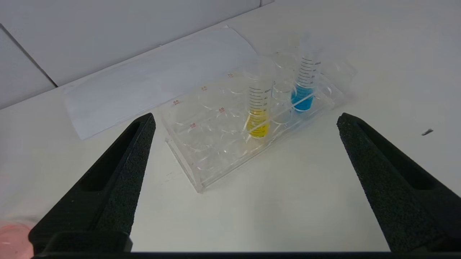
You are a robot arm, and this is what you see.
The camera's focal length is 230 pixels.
**Need depth of the paper sheet at (x=151, y=82) from the camera.
[a] 0.193m
[b] 0.054m
[c] 0.363m
[d] 0.102m**
[c]

**Measure longest side of the paper sheet at (x=151, y=82).
[a] 0.161m
[b] 0.308m**
[b]

